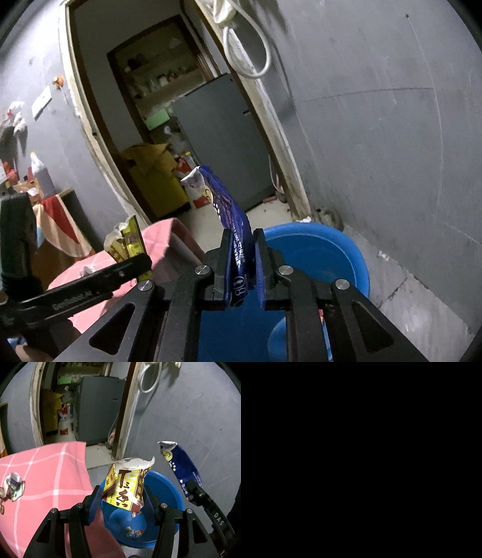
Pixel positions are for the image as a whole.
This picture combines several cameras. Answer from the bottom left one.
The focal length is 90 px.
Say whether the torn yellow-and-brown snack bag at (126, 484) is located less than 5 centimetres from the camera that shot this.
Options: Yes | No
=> No
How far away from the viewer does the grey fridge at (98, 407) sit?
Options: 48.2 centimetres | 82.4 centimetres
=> 82.4 centimetres
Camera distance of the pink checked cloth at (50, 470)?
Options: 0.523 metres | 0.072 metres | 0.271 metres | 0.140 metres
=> 0.140 metres
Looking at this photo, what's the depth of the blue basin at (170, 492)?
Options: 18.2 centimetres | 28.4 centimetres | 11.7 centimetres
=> 28.4 centimetres
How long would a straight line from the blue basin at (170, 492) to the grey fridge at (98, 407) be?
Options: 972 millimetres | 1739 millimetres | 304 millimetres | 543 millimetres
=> 972 millimetres
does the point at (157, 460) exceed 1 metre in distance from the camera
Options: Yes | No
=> No
